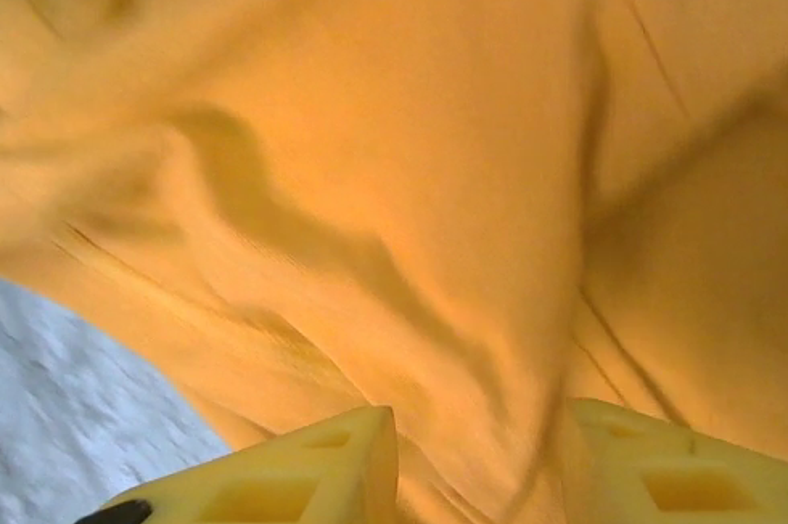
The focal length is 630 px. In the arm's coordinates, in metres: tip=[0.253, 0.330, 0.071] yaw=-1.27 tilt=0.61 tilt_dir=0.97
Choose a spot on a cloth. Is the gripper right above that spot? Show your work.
Cloth: at (463, 118)
Where the gripper would land: (557, 366)
Gap right in the image ≈ -0.019 m
Gap up in the image ≈ 0.054 m
Image right, in the arm's axes = (cos(yaw), sin(yaw)) = (cos(-1.27), sin(-1.27)) = (0.296, -0.955)
Image up, in the arm's axes = (-sin(yaw), cos(yaw)) = (0.955, 0.296)
Move = gap right * image right + gap up * image up = -0.019 * (0.296, -0.955) + 0.054 * (0.955, 0.296) = (0.046, 0.034) m
Goal = tip + move = (0.253, 0.330) + (0.046, 0.034) = (0.299, 0.364) m
Length of the move = sqrt(0.046^2 + 0.034^2) = 0.057 m
Lined up (within 0.02 m)? 0.057 >= 0.02, so no
